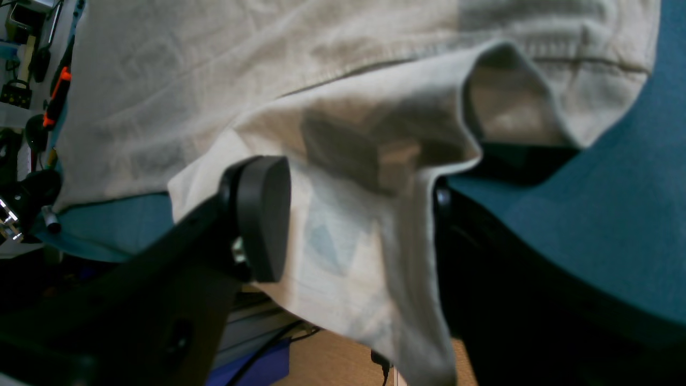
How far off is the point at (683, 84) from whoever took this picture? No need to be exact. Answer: 7 centimetres.
